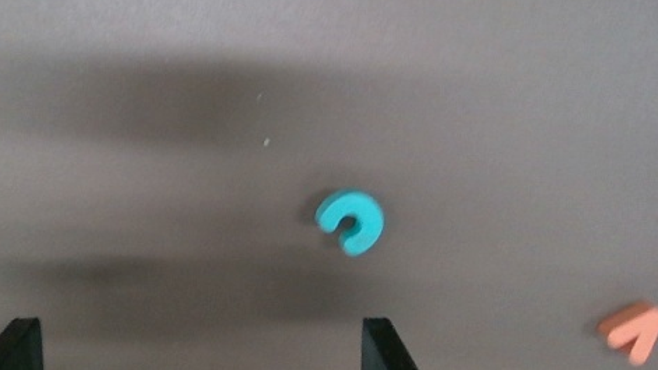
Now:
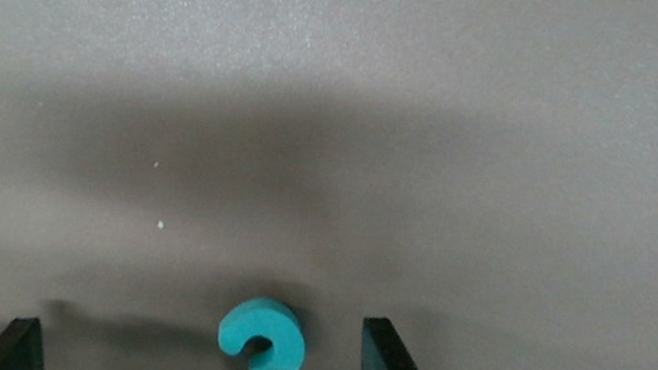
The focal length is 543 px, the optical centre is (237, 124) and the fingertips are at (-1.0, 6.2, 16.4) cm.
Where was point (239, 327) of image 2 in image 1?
[333, 211]
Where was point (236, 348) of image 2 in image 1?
[332, 227]
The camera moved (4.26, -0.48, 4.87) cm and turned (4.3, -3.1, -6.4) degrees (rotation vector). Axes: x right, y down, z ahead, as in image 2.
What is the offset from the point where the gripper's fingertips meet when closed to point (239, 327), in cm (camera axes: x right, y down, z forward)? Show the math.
Same point in image 1: (333, 211)
Lens distortion: small
Without the rotation = (333, 211) rotated by (-4.3, 3.1, 6.4) degrees = (352, 267)
Disparity in x = 352 - 239 = 113 px
Pixels from centre = 352 - 237 = 115 px
Depth = (focal length · move right - pixels from centre · move ahead) / disparity = (543 · 4.26 - 115 · 4.87) / 113 = (2313.18 - 560.05) / 113 = 1753.13 / 113 = 15.5 cm
Right of the camera = (x - centre x) · depth / focal length = (239 - 237) · 15.5 / 543 = 0.1 cm
Down from the camera = (y - centre y) · depth / focal length = (327 - 124) · 15.5 / 543 = 5.8 cm
From the fingertips = (right, down, depth) - fingertips = (0.1, 5.8, 15.5) - (-1.0, 6.2, 16.4) = (1.1, -0.4, -0.9) cm
Between the fingers? yes
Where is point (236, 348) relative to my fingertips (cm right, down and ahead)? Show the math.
Same point in image 1: (332, 227)
Lens distortion: small
Without the rotation = (332, 227) rotated by (-4.3, 3.1, 6.4) degrees = (350, 283)
Disparity in x = 350 - 236 = 114 px
Pixels from centre = 350 - 237 = 113 px
Depth = (focal length · move right - pixels from centre · move ahead) / disparity = (543 · 4.26 - 113 · 4.87) / 114 = (2313.18 - 550.31) / 114 = 1762.87 / 114 = 15.5 cm
Right of the camera = (x - centre x) · depth / focal length = (236 - 237) · 15.5 / 543 = 0.0 cm
Down from the camera = (y - centre y) · depth / focal length = (348 - 124) · 15.5 / 543 = 6.4 cm
From the fingertips = (right, down, depth) - fingertips = (0.0, 6.4, 15.5) - (-1.0, 6.2, 16.4) = (1.0, 0.2, -0.9) cm
Between the fingers? yes
